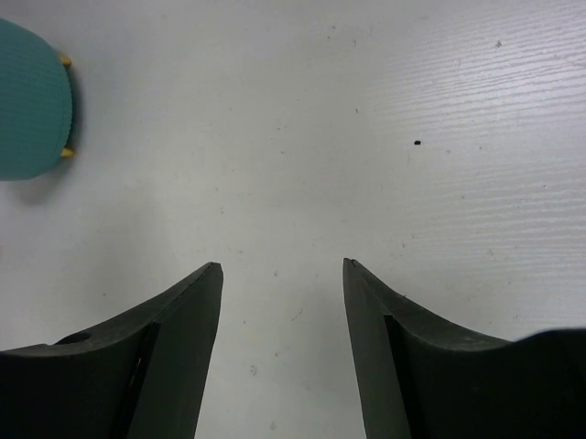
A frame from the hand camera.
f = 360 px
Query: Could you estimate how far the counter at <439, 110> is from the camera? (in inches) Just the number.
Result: 8.6
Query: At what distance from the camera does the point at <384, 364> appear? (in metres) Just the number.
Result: 0.084
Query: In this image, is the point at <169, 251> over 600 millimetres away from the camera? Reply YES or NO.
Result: NO
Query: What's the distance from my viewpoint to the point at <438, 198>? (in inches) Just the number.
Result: 8.8
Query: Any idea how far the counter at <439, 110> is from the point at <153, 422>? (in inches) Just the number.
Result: 8.5
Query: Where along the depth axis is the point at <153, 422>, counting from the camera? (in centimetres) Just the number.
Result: 7.9
